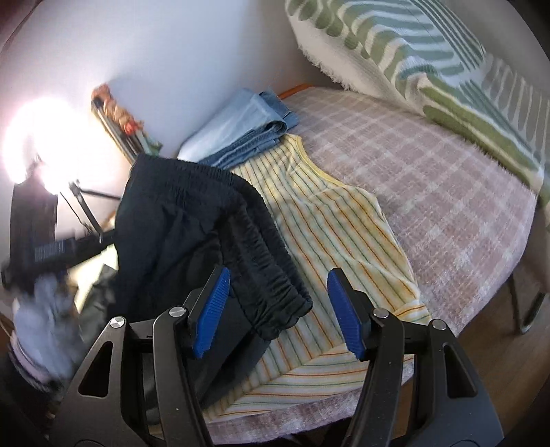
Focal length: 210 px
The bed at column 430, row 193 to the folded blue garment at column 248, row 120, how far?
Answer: roughly 13.6 inches
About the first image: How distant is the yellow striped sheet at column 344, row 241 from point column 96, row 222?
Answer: roughly 26.4 inches
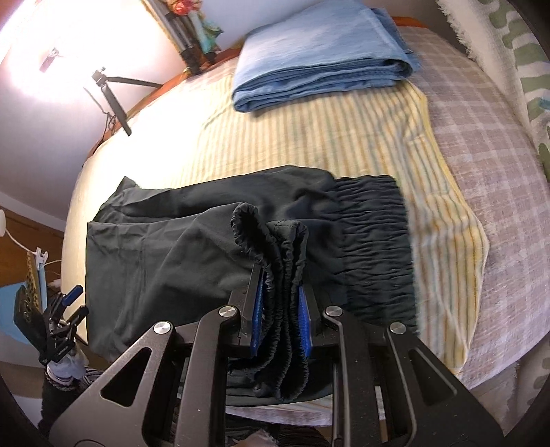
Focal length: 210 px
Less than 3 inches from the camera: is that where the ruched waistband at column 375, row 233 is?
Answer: no
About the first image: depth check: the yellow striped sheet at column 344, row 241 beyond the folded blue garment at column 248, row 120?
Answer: no
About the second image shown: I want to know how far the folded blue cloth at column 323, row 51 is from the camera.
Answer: roughly 8.3 inches
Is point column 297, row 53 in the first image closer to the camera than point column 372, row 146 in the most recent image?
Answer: no
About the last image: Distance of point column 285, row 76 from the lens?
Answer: roughly 8.7 inches
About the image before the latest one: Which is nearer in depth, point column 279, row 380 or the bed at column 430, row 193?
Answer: point column 279, row 380
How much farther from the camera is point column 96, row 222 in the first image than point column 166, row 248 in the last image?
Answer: 10.6 inches
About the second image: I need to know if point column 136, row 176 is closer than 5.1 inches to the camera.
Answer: no
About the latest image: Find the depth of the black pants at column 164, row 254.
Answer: roughly 8.3 inches
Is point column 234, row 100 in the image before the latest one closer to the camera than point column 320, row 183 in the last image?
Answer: no
